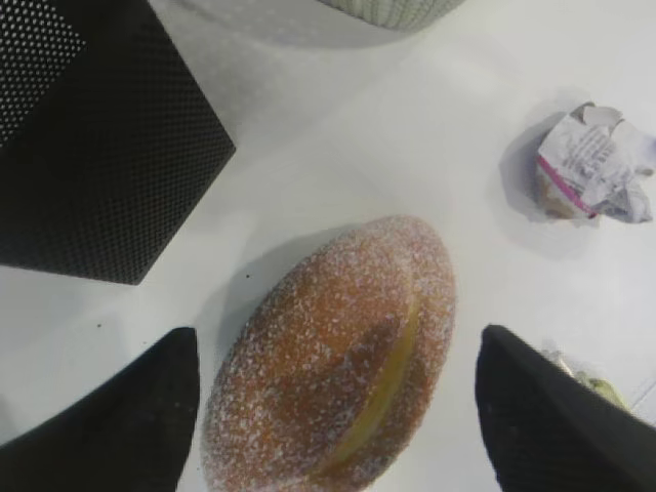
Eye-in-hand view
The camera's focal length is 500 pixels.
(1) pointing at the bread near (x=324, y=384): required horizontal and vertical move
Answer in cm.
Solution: Left by 0.4 cm; down by 1.8 cm.
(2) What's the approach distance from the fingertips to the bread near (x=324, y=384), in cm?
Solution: 1.5 cm.
